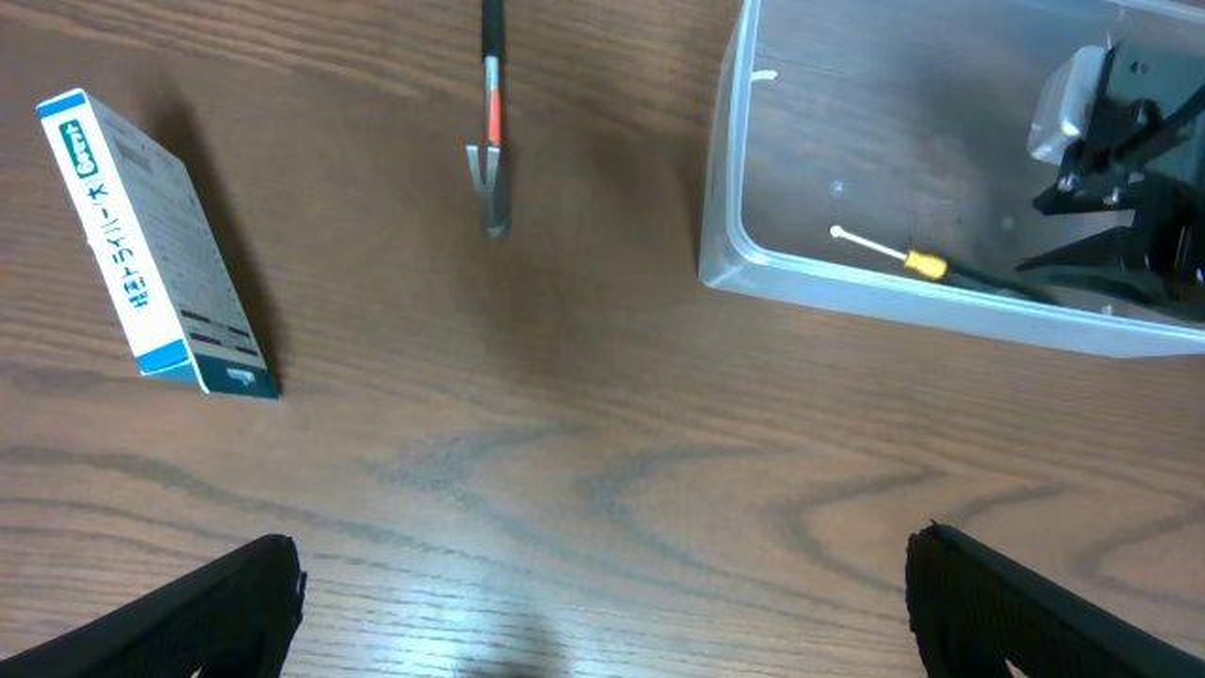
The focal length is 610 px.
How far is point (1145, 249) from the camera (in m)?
0.259
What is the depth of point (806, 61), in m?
0.402
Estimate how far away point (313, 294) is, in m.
0.336
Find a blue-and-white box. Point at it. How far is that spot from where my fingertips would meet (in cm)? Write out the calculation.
Where the fingertips would meet: pixel (600, 556), depth ≈ 9.5 cm
Blue-and-white box: pixel (185, 326), depth ≈ 26.1 cm
Ahead = object depth − fingertip depth = 26.1 − 9.5 = 16.6 cm
Right of the fingertips ≈ -18.1 cm
Down from the fingertips ≈ -3.9 cm
Distance = √(ahead² + right² + down²) = √(16.6² + (-18.1)² + (-3.9)²) = 24.9 cm
